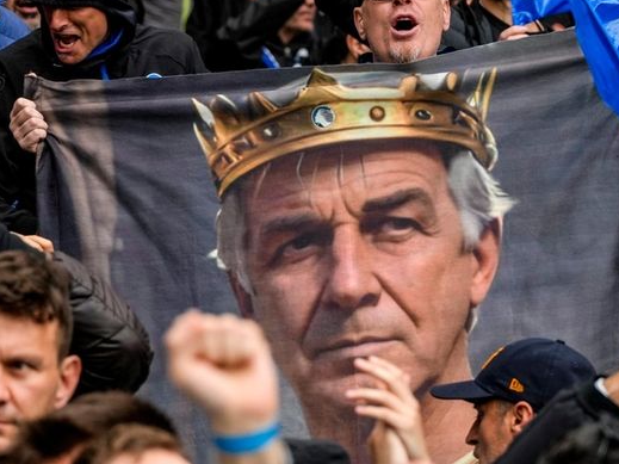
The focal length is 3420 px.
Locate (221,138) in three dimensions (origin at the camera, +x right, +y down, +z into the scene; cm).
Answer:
(-32, -34, 1233)

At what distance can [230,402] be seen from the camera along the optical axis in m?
6.29

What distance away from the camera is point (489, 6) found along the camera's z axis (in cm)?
1605

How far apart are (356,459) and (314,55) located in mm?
7117

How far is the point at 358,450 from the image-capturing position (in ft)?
38.7

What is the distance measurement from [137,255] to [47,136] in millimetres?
558

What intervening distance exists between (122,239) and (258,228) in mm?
505

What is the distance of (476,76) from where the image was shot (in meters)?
12.4

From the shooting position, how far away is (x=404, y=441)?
28.7 ft

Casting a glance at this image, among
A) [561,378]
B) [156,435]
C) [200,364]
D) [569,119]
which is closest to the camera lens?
[200,364]

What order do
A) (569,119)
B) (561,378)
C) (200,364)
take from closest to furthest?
(200,364), (561,378), (569,119)

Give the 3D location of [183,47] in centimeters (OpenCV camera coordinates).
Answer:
(-50, -73, 1353)

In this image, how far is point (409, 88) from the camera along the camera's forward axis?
1231cm

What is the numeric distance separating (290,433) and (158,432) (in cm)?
441

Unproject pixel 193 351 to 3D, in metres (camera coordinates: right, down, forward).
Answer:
(-0.21, 0.22, 6.26)

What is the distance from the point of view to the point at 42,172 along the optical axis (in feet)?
40.4

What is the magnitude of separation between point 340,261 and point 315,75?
714mm

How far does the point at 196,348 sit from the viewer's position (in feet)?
20.5

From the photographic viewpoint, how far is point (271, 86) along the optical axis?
12.4 metres

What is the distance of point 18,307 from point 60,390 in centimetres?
32

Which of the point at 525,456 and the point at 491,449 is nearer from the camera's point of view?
the point at 525,456

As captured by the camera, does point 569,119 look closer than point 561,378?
No

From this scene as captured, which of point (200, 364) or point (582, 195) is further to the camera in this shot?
point (582, 195)
